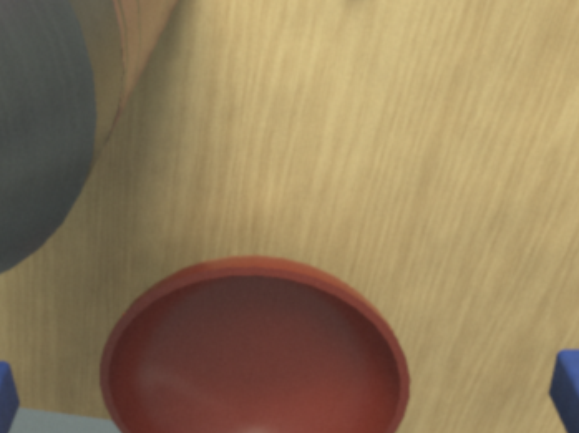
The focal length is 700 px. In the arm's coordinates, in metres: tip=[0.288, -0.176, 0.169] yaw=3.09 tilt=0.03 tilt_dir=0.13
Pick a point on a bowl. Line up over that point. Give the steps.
Bowl: pixel (254, 375)
Going straight down, the gripper lands at: (285, 78)
Offset right in the picture ≈ -0.013 m
Offset up in the picture ≈ -0.111 m
Picture right, in the arm's axes = (cos(yaw), sin(yaw)) = (cos(3.09), sin(3.09)) = (-0.999, 0.052)
Picture up, in the arm's axes = (-sin(yaw), cos(yaw)) = (-0.052, -0.999)
Move = offset right × picture right + offset up × picture up = -0.013 × (-0.999, 0.052) + (-0.111) × (-0.052, -0.999) = (0.019, 0.110) m
Goal = tip + move = (0.288, -0.176) + (0.019, 0.110) = (0.307, -0.066) m
Distance to move = √(0.019² + 0.110²) = 0.112 m
Already lined up (within 0.02 m)? 0.112 ≥ 0.02, so no
